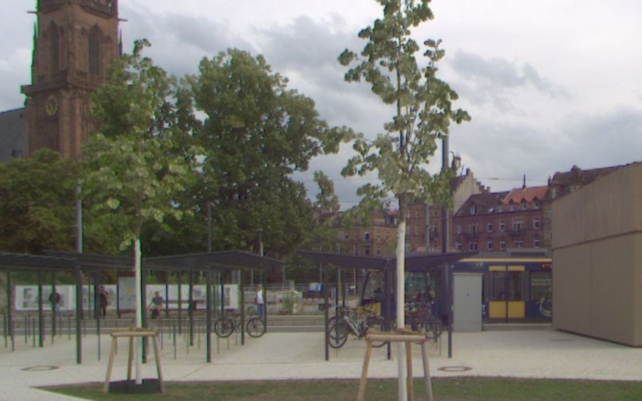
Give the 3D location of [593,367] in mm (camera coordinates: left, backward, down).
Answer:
(-5826, -15155, 3412)

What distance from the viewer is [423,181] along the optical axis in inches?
379

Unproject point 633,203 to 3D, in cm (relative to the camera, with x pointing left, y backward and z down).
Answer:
(-791, -1813, 0)

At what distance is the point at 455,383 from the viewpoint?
14.3 metres

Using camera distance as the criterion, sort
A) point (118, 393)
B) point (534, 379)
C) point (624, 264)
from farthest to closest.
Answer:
point (624, 264) > point (534, 379) > point (118, 393)

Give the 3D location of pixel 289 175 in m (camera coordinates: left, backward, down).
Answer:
(2.58, -67.14, -2.01)

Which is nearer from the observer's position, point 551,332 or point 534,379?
point 534,379

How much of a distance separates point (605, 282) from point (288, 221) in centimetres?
4361

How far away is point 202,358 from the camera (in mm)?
18987

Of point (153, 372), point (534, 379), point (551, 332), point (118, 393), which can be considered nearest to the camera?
point (118, 393)

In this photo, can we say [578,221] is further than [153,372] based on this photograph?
Yes

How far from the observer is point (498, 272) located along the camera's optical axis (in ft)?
109

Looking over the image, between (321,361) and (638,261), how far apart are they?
8.29 meters

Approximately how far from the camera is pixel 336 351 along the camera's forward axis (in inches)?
785

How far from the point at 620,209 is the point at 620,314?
8.92 ft

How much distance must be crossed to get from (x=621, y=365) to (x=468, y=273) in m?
11.4

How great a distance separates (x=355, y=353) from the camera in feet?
63.6

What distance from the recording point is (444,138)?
9.31 m

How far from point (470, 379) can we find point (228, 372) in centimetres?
519

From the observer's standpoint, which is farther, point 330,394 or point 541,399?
point 330,394

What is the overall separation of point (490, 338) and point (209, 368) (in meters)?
9.90

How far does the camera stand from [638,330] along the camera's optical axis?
695 inches

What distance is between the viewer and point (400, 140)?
10.0m
